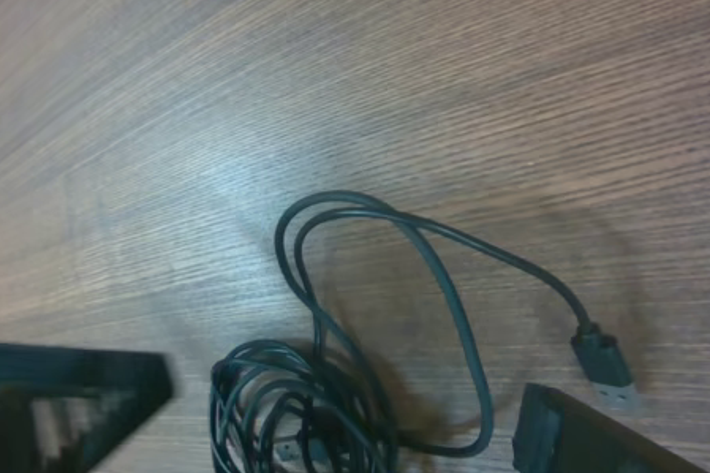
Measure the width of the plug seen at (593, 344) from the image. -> 1.3 cm
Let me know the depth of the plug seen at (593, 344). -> 17.1 cm
